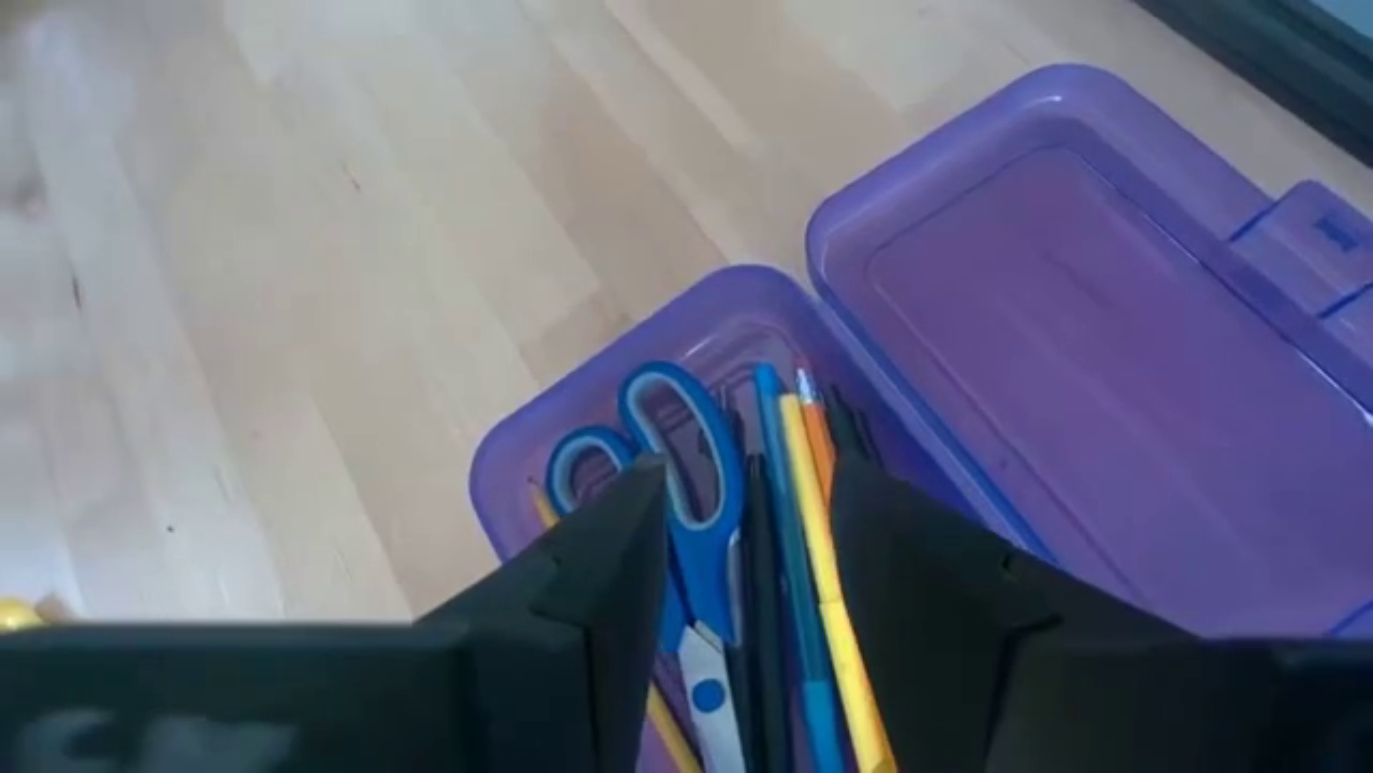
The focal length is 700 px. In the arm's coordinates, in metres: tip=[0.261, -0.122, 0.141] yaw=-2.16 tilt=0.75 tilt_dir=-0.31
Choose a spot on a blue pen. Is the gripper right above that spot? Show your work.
Blue pen: pixel (801, 574)
Spot straight below the gripper: (820, 580)
Error right in the picture ~ -0.006 m
Error up in the picture ~ 0.002 m
Picture right, in the arm's axes = (cos(yaw), sin(yaw)) = (cos(-2.16), sin(-2.16)) = (-0.556, -0.831)
Picture up, in the arm's axes = (-sin(yaw), cos(yaw)) = (0.831, -0.556)
Move = error right * picture right + error up * picture up = -0.006 * (-0.556, -0.831) + 0.002 * (0.831, -0.556) = (0.005, 0.004) m
Goal = tip + move = (0.261, -0.122) + (0.005, 0.004) = (0.266, -0.118) m
Length of the move = sqrt(0.005**2 + 0.004**2) = 0.006 m
Lined up (within 0.02 m)? 0.006 < 0.02, so yes
